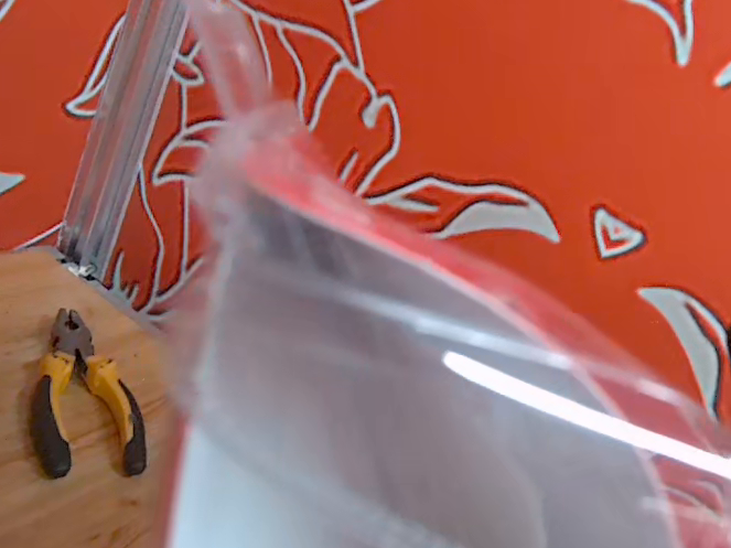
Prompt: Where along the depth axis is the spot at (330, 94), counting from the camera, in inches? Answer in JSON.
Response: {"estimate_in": 25.5}

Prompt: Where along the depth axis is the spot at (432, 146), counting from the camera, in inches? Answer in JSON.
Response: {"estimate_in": 23.9}

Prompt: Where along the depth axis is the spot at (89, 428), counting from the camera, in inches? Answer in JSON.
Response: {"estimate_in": 21.3}

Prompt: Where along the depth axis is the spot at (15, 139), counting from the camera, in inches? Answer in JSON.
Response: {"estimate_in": 26.4}

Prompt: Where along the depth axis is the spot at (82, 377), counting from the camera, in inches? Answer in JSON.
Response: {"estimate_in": 22.6}

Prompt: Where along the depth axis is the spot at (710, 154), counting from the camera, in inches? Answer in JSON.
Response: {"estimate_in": 19.6}

